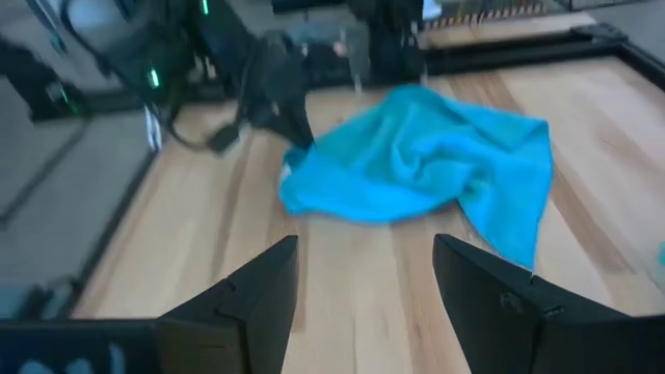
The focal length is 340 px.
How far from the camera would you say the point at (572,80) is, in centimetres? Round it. Roughly 51 centimetres.
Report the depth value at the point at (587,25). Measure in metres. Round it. Roughly 0.58 metres.
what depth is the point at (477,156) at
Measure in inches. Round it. Roughly 15 inches.
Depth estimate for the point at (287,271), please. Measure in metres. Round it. Roughly 0.09 metres.
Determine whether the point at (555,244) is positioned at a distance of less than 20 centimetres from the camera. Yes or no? No.
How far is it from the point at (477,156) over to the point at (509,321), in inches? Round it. Roughly 13 inches.
